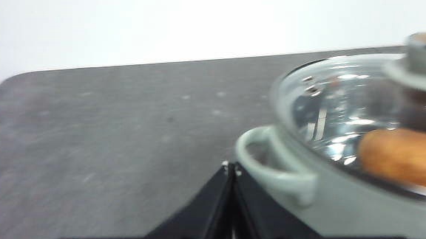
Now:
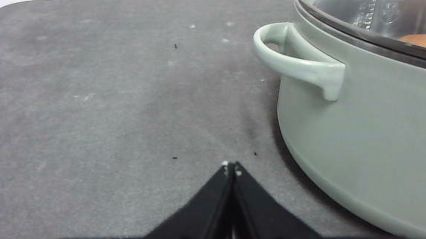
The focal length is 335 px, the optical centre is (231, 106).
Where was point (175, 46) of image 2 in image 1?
[170, 119]
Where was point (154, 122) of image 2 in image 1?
[149, 204]
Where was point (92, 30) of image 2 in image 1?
[91, 104]
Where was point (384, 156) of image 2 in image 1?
out of view
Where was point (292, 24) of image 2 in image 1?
[272, 128]
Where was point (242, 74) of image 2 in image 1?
[232, 149]
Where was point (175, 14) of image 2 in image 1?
[170, 84]
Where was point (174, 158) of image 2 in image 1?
out of view
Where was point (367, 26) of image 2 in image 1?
[341, 114]
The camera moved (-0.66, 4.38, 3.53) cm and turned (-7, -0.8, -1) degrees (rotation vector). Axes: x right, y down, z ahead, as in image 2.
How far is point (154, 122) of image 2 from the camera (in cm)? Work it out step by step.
Match in image 1: (149, 204)
Lens distortion: small
With the camera's turn undone = (149, 204) rotated by (7, 0.8, 1) degrees = (155, 159)
Parallax in y = 159 − 122 = 37 px
Pixels from centre = 159 − 106 = 53 px
Depth = (focal length × move down − pixels from centre × move ahead) / parallax = (335 × 4.38 − 53 × 3.53) / 37 = (1467.3 − 187.09) / 37 = 1280.21 / 37 = 34.6 cm
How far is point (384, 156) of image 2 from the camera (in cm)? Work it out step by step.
Match in image 1: out of view, so can't triangulate
Estimated depth ≈ 19.1 cm
